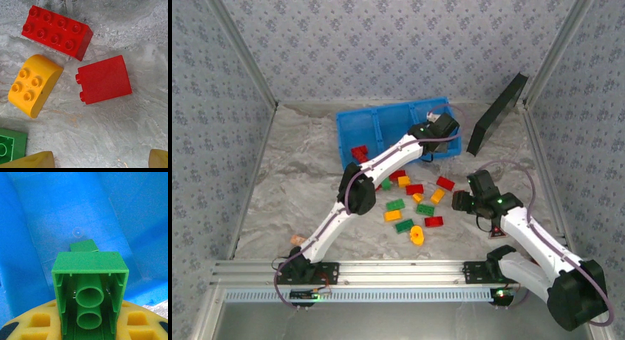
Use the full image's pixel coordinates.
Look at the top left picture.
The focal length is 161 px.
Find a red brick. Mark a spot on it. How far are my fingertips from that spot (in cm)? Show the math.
Where the fingertips would meet: pixel (101, 158), depth ≈ 9.3 cm
Red brick: pixel (102, 79), depth ≈ 12.8 cm
Forward = object depth - fingertip depth = 12.8 - 9.3 = 3.5 cm
Right of the fingertips ≈ 0.1 cm
Down from the fingertips ≈ -5.0 cm
Total distance = √(forward² + right² + down²) = √(3.5² + 0.1² + (-5.0)²) = 6.1 cm
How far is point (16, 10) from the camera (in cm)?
18.3
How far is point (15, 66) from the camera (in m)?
0.183
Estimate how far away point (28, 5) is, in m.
0.179
